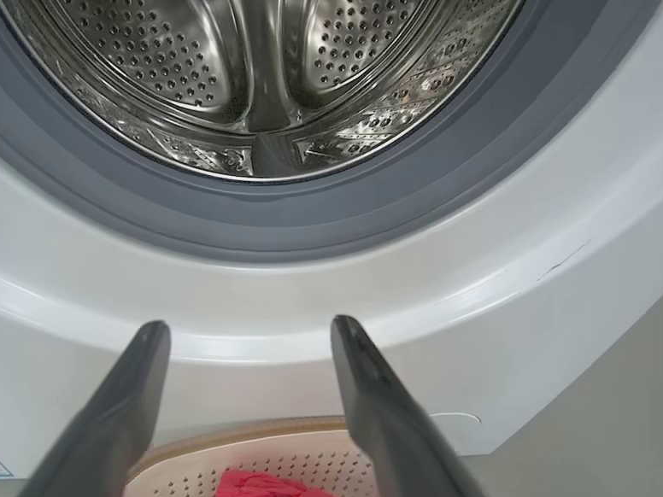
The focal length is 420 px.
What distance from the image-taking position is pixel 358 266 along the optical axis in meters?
0.26

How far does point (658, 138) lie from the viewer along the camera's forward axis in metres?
0.23

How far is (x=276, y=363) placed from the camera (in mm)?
277

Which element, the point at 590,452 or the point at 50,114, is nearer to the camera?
the point at 50,114

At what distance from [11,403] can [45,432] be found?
0.05m

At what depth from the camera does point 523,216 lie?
25.6 centimetres

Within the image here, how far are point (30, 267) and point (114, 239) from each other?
0.05 meters

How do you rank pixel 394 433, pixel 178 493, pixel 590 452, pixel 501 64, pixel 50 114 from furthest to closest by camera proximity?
pixel 590 452 → pixel 178 493 → pixel 501 64 → pixel 50 114 → pixel 394 433

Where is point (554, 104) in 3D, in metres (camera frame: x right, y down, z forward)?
(0.102, -0.066, 0.210)

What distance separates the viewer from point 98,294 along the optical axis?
0.22m

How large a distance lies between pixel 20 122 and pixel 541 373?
39.6cm

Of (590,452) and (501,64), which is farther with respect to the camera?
(590,452)

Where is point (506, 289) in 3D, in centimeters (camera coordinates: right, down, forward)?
(10.7, 2.6, 27.7)

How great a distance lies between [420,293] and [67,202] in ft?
0.70

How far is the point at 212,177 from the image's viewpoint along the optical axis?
9.87 inches

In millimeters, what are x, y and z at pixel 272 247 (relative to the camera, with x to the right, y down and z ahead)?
(-33, 0, 230)

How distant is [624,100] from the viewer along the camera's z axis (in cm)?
21.8

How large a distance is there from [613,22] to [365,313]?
7.67 inches

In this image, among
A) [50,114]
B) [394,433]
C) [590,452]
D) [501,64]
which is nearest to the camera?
[394,433]

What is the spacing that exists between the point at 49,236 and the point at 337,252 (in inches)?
6.08

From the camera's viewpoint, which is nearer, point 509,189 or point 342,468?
point 509,189

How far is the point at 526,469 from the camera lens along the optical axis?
46.4 centimetres

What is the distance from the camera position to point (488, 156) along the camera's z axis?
0.22 meters
